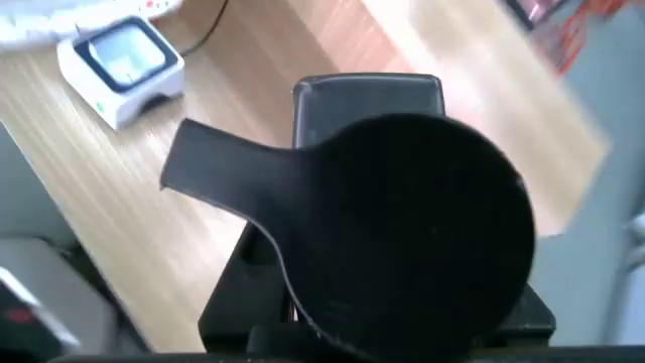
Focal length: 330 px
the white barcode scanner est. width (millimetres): 123
